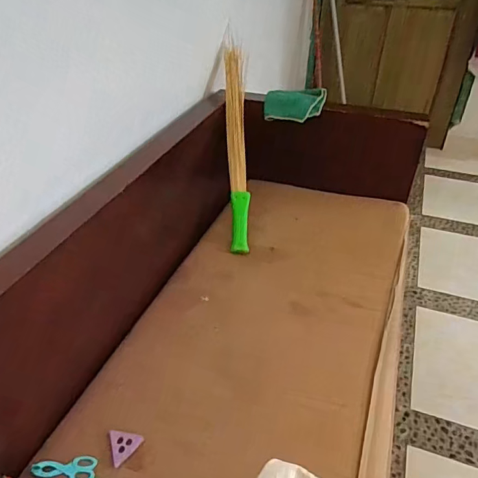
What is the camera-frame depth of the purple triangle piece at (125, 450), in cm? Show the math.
Edges: (117, 430), (117, 468)
Actual span parallel to the image plane: about 5.7 cm
Span in the image = 468 - 430 = 38 px
Focal length: about 430 px
Depth = focal length * actual span / span in the image = 430 * 5.7 / 38 = 64.5 cm
